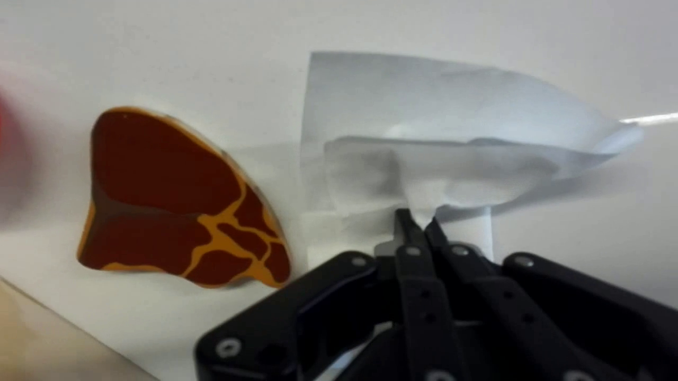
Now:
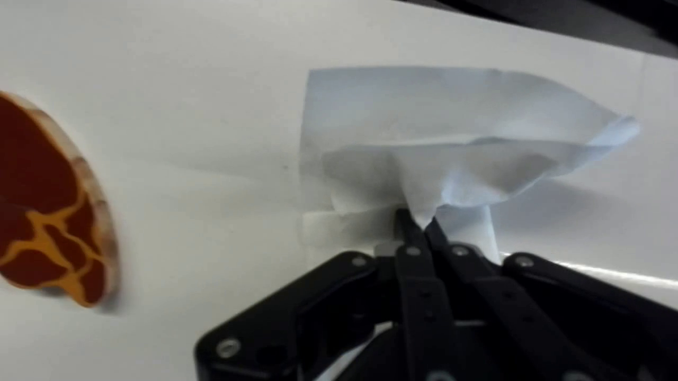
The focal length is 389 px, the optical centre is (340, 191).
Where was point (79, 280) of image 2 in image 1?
[265, 265]
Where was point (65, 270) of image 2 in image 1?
[250, 260]
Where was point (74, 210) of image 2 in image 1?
[240, 202]
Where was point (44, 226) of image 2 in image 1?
[217, 226]
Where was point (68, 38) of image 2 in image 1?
[167, 29]
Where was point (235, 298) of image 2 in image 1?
hidden
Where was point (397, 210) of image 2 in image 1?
moved
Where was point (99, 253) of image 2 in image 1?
[275, 235]
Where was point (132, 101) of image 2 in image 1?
[251, 79]
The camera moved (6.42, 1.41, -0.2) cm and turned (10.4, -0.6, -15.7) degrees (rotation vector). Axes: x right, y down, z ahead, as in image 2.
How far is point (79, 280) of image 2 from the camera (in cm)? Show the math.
Same point in image 1: (265, 265)
Lens distortion: small
Corrected for the turn = (265, 265) rotated by (-10.4, 0.6, 15.7) degrees = (238, 316)
Disparity in x = 238 - 79 = 159 px
Pixels from centre = 238 - 340 = -102 px
Depth = (focal length * move right - pixels from centre * move ahead) / disparity = (389 * 6.42 - (-102) * (-0.2)) / 159 = (2497.38 - 20.4) / 159 = 2476.98 / 159 = 15.6 cm
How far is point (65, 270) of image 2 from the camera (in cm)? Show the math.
Same point in image 1: (250, 260)
Lens distortion: small
Corrected for the turn = (250, 260) rotated by (-10.4, 0.6, 15.7) degrees = (225, 307)
Disparity in x = 225 - 65 = 160 px
Pixels from centre = 225 - 340 = -115 px
Depth = (focal length * move right - pixels from centre * move ahead) / disparity = (389 * 6.42 - (-115) * (-0.2)) / 160 = (2497.38 - 23) / 160 = 2474.38 / 160 = 15.5 cm
